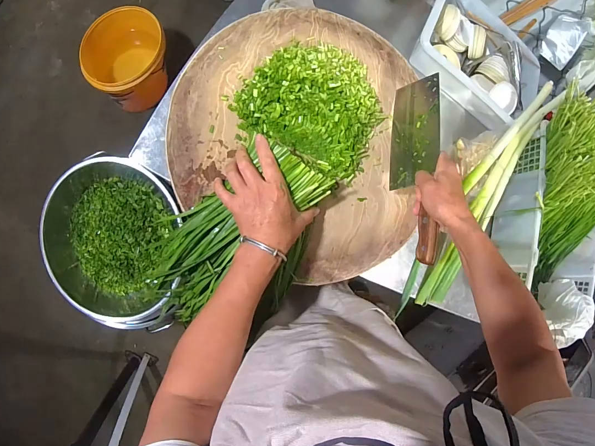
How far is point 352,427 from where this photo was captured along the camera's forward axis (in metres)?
0.193

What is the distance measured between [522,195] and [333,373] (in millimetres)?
617

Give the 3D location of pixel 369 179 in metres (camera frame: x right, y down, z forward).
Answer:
(0.119, -0.071, 0.555)

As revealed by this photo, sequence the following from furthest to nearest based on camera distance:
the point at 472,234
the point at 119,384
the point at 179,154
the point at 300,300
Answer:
1. the point at 119,384
2. the point at 300,300
3. the point at 179,154
4. the point at 472,234

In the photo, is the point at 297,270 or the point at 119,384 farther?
the point at 119,384

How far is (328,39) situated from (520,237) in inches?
22.32

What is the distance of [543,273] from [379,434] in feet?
2.795

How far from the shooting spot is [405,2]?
680mm

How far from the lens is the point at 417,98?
518 millimetres

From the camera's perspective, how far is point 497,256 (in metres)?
0.367

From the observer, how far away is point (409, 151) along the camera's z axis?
0.510m

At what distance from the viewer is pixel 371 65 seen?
21.44 inches

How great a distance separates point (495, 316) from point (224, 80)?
0.504 m

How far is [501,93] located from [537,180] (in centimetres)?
21.7

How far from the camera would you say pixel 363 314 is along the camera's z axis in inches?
19.15

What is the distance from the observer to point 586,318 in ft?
1.962

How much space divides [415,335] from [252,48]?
125.6cm

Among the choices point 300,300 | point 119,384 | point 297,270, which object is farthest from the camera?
point 119,384

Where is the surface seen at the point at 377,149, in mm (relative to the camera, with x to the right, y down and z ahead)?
(134, -123, 555)

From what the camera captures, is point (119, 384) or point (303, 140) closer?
point (303, 140)

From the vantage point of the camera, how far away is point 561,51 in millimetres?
615

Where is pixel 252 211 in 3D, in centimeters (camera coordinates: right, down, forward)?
(-5.7, -1.4, 43.1)

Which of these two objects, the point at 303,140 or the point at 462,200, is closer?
the point at 462,200
